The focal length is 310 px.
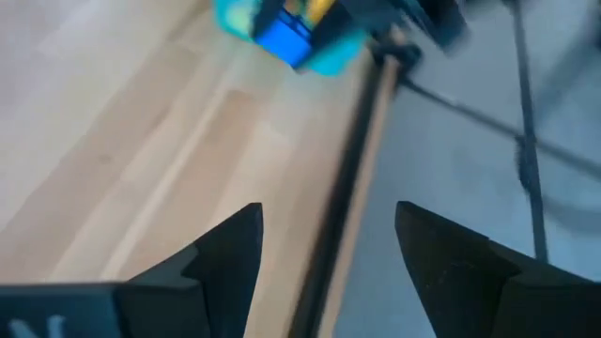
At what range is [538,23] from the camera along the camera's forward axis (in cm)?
216.8

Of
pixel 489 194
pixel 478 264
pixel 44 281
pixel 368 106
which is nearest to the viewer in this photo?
pixel 478 264

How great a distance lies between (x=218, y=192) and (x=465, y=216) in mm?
1305

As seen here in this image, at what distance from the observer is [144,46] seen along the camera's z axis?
1.105ft

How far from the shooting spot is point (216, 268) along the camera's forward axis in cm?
6.3

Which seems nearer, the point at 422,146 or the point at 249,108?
the point at 249,108

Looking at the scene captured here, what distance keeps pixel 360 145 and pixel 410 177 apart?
106.5 cm

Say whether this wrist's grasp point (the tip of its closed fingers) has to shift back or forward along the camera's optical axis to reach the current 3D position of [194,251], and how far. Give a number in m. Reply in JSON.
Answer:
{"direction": "back", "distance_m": 0.040}

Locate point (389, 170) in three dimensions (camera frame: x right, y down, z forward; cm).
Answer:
(38.8, 0.7, 130.9)

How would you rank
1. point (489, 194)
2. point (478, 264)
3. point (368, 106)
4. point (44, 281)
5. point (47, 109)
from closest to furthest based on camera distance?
point (478, 264) → point (44, 281) → point (47, 109) → point (368, 106) → point (489, 194)

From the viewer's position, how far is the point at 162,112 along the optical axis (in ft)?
1.020

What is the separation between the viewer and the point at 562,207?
4.852 ft

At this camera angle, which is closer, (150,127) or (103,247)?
(103,247)

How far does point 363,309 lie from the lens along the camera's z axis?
1.043 m

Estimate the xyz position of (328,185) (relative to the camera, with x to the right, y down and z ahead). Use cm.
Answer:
(3.1, 1.8, 32.6)

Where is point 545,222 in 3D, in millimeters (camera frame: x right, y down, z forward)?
(1155, 251, 1412)

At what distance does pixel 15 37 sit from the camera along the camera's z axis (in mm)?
300

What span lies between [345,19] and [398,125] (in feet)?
4.295

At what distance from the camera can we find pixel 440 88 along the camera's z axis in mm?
1613

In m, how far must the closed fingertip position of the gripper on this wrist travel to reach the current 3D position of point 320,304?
0.179

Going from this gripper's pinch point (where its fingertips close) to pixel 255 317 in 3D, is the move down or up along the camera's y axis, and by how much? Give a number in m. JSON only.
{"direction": "down", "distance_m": 0.107}

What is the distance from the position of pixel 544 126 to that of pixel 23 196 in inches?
85.66

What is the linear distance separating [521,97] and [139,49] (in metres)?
2.087

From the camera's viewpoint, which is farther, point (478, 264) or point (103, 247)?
point (103, 247)

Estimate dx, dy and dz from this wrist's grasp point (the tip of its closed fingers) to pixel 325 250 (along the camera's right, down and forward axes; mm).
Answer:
(14, 57, 174)

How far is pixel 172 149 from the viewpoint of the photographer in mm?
297

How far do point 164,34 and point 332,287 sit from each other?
0.332 meters
